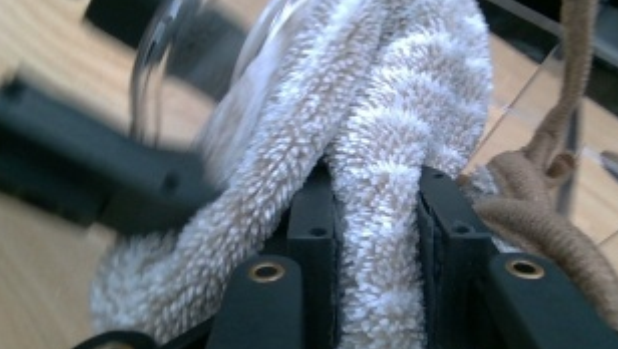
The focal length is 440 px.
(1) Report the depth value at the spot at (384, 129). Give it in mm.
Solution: 84mm
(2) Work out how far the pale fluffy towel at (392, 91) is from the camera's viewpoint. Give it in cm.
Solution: 8.6cm
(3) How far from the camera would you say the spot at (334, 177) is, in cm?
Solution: 8.5cm
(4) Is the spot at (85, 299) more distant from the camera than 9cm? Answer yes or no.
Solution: yes
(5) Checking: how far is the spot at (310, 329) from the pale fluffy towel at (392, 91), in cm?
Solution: 4.7cm
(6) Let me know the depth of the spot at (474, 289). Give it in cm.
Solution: 7.1cm
